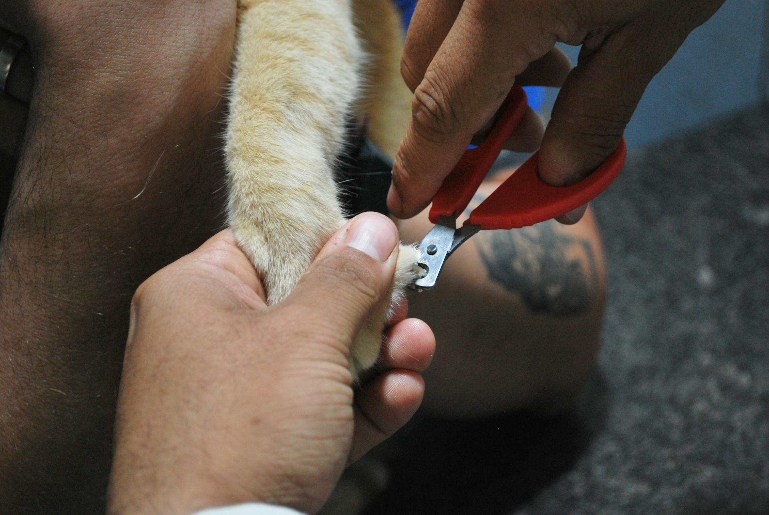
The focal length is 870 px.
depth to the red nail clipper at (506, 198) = 0.302 metres
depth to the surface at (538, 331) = 0.445 metres
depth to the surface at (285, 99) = 0.304 metres
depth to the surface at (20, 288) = 0.307 metres
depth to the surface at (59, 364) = 0.308 metres
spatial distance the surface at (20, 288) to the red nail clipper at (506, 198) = 0.173 metres
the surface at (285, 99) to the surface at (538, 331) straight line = 0.204 metres
